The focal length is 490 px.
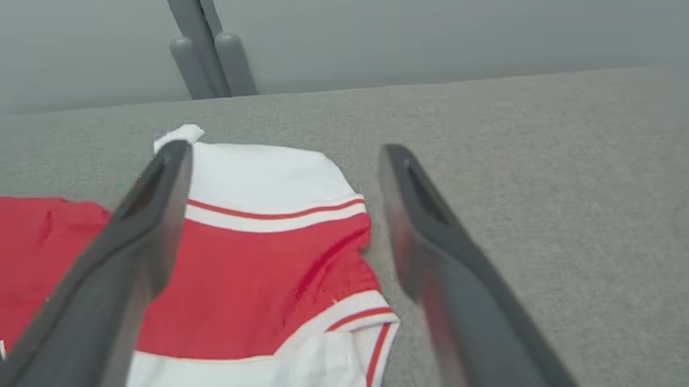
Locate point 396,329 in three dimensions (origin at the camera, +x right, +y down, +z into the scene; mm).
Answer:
(27, 71, 271)

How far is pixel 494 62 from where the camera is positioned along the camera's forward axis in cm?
69.7

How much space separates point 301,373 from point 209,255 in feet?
0.312

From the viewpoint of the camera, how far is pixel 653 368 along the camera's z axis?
0.254 metres

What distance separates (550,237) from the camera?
29.9 centimetres

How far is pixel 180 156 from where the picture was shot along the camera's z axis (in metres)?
0.097

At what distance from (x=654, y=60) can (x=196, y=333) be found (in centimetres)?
69.3

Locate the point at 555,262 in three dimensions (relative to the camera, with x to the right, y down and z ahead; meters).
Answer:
(0.117, 0.038, 0.289)

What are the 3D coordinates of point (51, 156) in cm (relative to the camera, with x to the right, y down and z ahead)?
(-25.3, -3.1, 39.4)

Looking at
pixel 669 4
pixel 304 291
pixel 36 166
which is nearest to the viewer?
pixel 304 291

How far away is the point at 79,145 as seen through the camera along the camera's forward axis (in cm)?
40.0

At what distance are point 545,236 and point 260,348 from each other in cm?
17.5

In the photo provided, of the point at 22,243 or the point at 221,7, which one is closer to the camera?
the point at 22,243

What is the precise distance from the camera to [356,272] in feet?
0.922

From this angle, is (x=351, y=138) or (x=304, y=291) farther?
(x=351, y=138)

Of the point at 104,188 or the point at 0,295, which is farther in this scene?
the point at 104,188

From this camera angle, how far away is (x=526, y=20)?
2.087 ft

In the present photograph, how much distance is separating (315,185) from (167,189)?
0.236 metres

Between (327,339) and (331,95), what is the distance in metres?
0.226

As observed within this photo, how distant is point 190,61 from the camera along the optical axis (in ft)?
2.338

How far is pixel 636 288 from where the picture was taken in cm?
27.8

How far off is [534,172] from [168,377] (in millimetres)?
254

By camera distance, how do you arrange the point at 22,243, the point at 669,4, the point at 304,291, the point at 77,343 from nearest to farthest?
1. the point at 77,343
2. the point at 304,291
3. the point at 22,243
4. the point at 669,4
